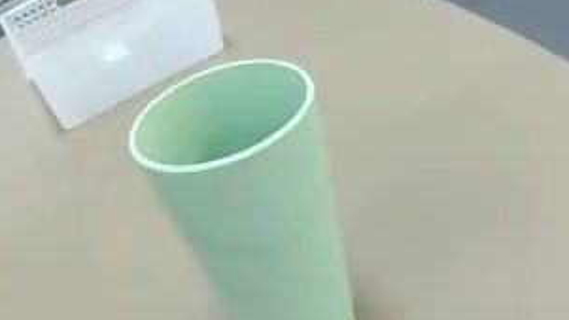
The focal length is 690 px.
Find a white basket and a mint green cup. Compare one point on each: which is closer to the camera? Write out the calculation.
White basket: at (138, 46), depth: about 65.1 cm
Mint green cup: at (278, 218), depth: about 29.7 cm
Comparison: 29.7 < 65.1
Answer: mint green cup
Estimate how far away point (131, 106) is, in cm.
67.8
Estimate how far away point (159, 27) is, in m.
0.643
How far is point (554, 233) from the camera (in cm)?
40.2
